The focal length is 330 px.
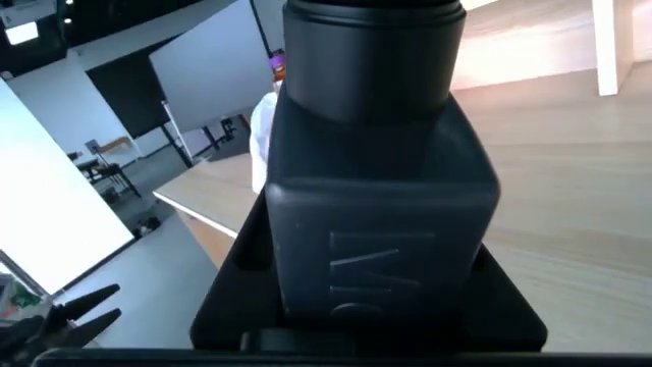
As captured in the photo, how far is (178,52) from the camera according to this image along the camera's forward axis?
1.125 meters

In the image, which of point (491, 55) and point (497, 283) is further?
point (491, 55)

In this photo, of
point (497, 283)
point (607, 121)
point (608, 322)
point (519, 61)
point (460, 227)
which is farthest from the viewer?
point (519, 61)

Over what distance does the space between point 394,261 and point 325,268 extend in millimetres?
13

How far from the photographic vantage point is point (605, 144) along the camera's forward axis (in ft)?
1.142

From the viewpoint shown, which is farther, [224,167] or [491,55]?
[224,167]

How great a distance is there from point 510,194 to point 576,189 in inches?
2.22

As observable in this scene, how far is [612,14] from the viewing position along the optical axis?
396mm

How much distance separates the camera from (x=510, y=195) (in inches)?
13.76

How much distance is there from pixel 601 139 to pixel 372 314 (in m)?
0.418

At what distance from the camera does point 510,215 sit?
0.326 m

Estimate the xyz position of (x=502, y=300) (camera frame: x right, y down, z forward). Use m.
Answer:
(0.040, 0.026, 0.073)

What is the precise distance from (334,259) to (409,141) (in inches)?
0.99

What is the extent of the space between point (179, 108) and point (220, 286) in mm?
1292

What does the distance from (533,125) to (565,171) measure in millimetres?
123

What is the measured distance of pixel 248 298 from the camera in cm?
7.4

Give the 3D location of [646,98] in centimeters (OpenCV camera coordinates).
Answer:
(37.1, -10.0, 38.0)

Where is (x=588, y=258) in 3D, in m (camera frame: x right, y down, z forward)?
(0.204, 0.057, 0.255)

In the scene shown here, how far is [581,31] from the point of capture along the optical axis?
480mm

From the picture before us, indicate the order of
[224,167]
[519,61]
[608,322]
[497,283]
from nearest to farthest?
1. [497,283]
2. [608,322]
3. [519,61]
4. [224,167]

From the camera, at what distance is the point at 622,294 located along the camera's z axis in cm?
22.3

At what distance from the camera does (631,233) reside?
0.255 metres

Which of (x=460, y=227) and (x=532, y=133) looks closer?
(x=460, y=227)
